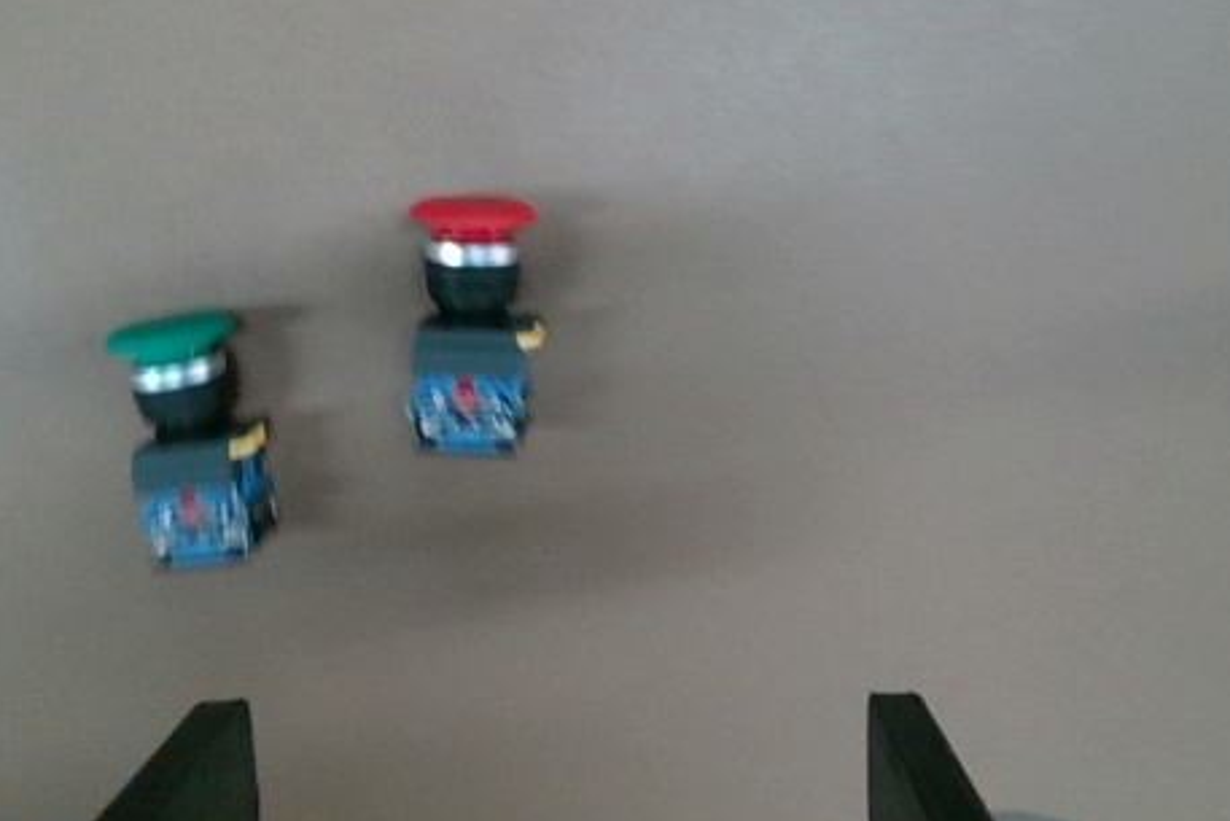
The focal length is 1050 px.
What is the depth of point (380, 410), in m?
0.360
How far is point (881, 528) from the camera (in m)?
0.364
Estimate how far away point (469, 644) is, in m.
0.374
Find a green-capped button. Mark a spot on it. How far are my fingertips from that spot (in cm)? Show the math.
Where the fingertips would meet: at (562, 714), depth ≈ 16.4 cm
Green-capped button: at (178, 337), depth ≈ 33.2 cm
Forward = object depth - fingertip depth = 33.2 - 16.4 = 16.8 cm
Right of the fingertips ≈ -13.4 cm
Down from the fingertips ≈ -5.9 cm
Straight-line distance = √(forward² + right² + down²) = √(16.8² + (-13.4)² + (-5.9)²) = 22.3 cm
